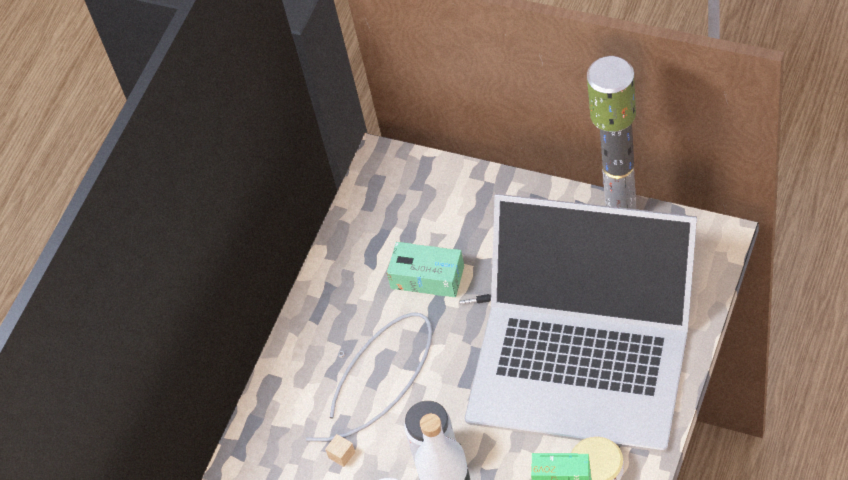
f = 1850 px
the box @ (x=425, y=269) z-depth (centimetres) ... 315
spatial distance the can @ (x=617, y=151) to the box @ (x=425, y=269) (centimetres) ... 39
lens-to-bottle @ (x=439, y=454) distance (centimetres) ... 274
the cube @ (x=340, y=450) camera depth (centimetres) ... 300
the can @ (x=617, y=151) range from camera (centimetres) ... 304
lens-to-point (x=283, y=187) distance (centimetres) ... 336
